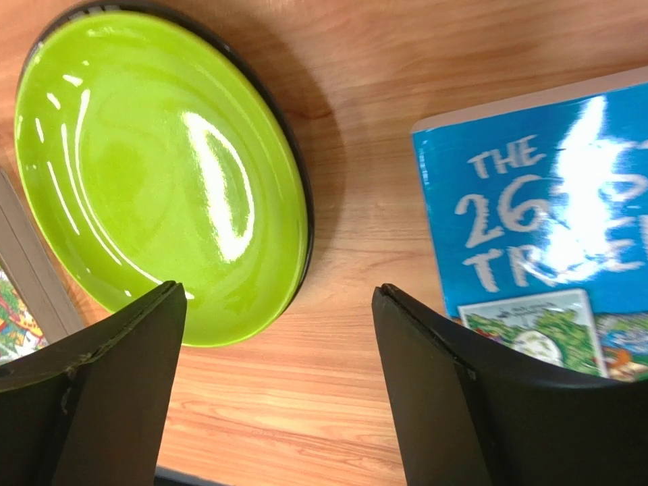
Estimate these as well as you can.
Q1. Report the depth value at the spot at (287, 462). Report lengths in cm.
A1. 27.1 cm

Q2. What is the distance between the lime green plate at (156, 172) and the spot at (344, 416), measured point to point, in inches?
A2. 6.3 in

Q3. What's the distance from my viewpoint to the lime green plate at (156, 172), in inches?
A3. 7.5 in

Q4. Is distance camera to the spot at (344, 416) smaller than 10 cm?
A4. No

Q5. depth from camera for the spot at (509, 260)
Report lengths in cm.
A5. 14.7 cm

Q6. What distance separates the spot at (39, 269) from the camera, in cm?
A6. 25.5 cm

